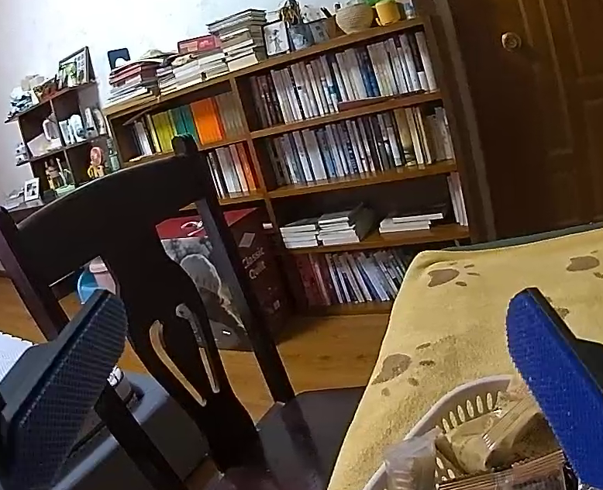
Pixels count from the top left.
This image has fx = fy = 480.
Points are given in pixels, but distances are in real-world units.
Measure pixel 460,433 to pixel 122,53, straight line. roughly 8.1 ft
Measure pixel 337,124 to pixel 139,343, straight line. roughly 4.4 ft
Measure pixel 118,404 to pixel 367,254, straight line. roughly 4.8 ft
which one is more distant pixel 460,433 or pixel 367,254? Pixel 367,254 is more distant.
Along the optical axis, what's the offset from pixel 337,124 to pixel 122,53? Estimated 1.4 ft.
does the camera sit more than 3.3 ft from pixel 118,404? no
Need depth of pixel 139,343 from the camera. Estimated at 2.2 ft.
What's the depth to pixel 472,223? About 5.6 ft from the camera.
